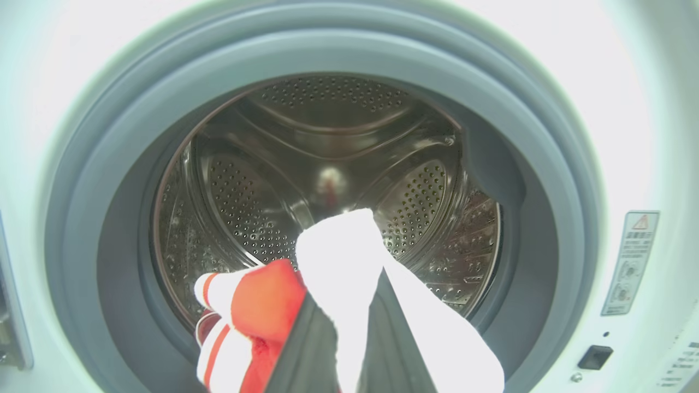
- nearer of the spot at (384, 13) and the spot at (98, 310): The spot at (384, 13).
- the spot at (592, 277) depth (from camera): 151 mm.
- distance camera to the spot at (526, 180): 144 mm.
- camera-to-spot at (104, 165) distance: 116 mm.
